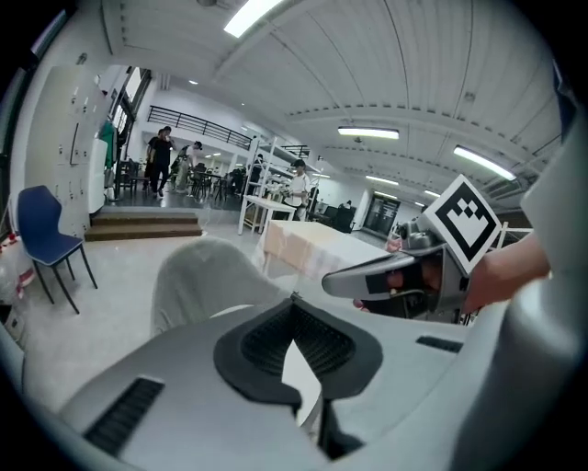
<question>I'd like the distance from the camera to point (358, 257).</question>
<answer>Around 0.62 m.</answer>
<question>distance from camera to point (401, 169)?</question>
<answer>Around 3.46 m.</answer>
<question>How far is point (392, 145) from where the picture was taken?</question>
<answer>Around 2.61 m.</answer>
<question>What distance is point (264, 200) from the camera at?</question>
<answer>Around 2.33 m.</answer>
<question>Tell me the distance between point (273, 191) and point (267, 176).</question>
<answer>Around 0.71 m.</answer>
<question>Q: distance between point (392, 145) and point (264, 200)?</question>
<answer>Around 3.31 m.</answer>
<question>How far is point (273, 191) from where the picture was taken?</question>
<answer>Around 2.32 m.</answer>
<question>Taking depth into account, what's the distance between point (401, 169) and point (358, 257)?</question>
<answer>Around 4.66 m.</answer>
